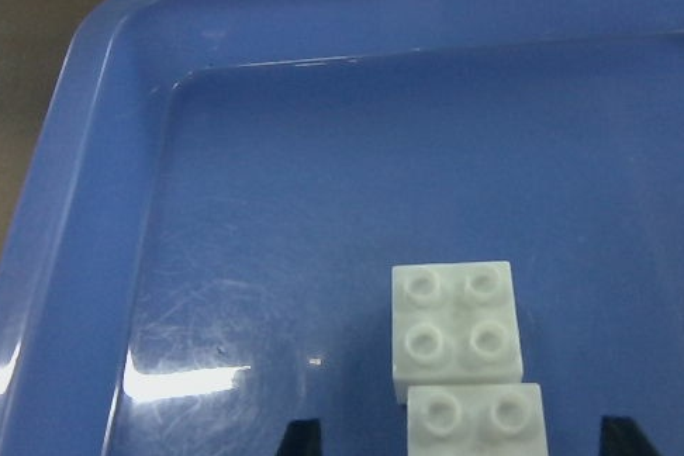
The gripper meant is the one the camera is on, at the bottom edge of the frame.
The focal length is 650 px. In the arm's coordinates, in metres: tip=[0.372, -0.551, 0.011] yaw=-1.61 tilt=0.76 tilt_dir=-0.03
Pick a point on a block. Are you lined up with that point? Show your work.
Block: pixel (479, 452)
Going straight down, the gripper lands at: (459, 449)
Error right in the picture ≈ 0.004 m
Error up in the picture ≈ -0.004 m
Picture right, in the arm's axes = (cos(yaw), sin(yaw)) = (cos(-1.61), sin(-1.61)) = (-0.039, -0.999)
Picture up, in the arm's axes = (-sin(yaw), cos(yaw)) = (0.999, -0.039)
Move = error right × picture right + error up × picture up = 0.004 × (-0.039, -0.999) + (-0.004) × (0.999, -0.039) = (-0.004, -0.004) m
New position = tip + move = (0.372, -0.551) + (-0.004, -0.004) = (0.368, -0.555) m
Distance to move = √((-0.004)² + (-0.004)²) = 0.006 m
Lined up (within 0.02 m)? 0.006 < 0.02, so yes
